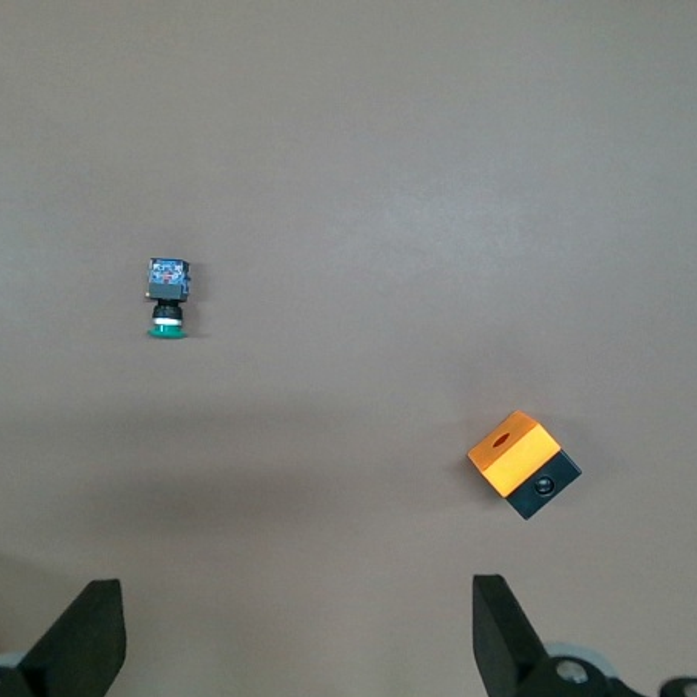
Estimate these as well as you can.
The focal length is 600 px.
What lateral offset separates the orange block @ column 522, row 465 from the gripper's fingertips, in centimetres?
right by 19 cm

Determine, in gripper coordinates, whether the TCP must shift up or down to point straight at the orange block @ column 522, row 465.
down

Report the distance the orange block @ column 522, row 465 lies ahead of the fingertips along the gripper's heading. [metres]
0.39 m

